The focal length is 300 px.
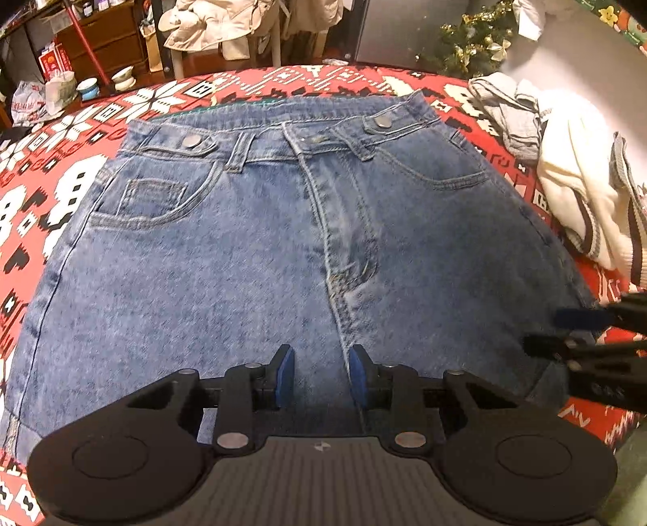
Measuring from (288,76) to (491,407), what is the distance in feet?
1.274

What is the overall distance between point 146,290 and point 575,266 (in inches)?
14.77

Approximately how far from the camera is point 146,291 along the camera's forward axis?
6.71 inches

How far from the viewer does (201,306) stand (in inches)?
6.74

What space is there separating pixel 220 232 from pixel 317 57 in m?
1.532

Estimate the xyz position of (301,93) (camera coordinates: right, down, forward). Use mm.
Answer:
(-24, -216, 294)

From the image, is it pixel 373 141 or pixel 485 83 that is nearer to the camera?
pixel 373 141

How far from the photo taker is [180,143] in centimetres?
22.0

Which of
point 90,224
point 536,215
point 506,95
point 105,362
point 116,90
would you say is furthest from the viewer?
point 116,90

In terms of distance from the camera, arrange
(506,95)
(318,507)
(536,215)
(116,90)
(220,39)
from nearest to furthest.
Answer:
(318,507), (536,215), (506,95), (220,39), (116,90)

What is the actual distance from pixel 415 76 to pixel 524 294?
34.0 centimetres

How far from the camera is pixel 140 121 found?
23.0cm

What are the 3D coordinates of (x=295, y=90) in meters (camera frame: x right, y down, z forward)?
(-0.032, -0.221, 0.296)

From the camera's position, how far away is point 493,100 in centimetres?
30.7

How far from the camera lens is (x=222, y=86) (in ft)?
0.952

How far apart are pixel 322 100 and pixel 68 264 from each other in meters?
0.280

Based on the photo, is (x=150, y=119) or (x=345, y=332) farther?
(x=150, y=119)

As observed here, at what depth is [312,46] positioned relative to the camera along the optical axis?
3.861 feet

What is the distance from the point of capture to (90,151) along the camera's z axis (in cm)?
23.0

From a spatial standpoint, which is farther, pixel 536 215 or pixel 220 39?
pixel 220 39

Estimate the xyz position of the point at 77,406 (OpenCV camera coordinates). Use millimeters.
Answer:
(-160, 80, 134)

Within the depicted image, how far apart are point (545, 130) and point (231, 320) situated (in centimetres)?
40.1

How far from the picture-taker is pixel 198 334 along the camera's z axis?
0.165 m
